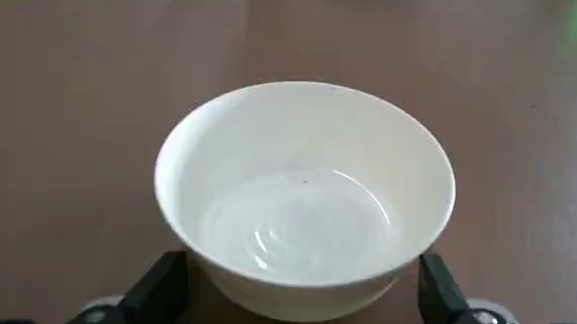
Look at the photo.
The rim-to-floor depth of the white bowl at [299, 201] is 4 centimeters.
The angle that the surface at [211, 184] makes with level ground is 67 degrees.
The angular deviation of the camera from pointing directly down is 47 degrees.
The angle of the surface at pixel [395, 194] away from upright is 21 degrees.
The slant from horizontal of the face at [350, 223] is 10 degrees.
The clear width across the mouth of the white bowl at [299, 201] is 10 centimeters.
